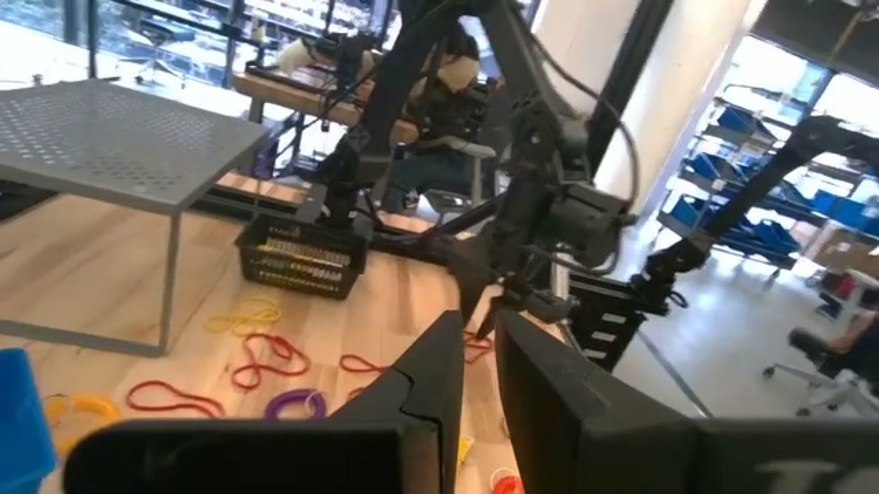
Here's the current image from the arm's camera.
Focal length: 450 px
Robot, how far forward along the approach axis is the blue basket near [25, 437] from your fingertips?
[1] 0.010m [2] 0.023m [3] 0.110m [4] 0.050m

3

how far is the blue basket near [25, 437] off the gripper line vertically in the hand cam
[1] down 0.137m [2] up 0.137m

1

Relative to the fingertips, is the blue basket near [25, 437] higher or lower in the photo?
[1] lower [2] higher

1

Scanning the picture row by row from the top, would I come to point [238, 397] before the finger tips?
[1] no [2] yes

1

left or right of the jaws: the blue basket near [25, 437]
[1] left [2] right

1

